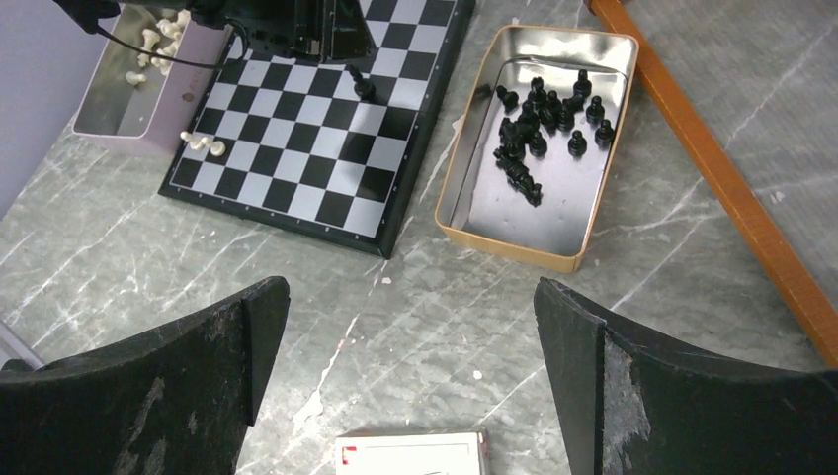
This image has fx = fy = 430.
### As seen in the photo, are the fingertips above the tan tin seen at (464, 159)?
no

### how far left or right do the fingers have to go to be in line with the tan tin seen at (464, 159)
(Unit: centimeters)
right: 3.8

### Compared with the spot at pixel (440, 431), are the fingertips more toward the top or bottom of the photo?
top

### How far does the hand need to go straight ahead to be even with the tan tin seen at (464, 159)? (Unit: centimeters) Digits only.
21.2

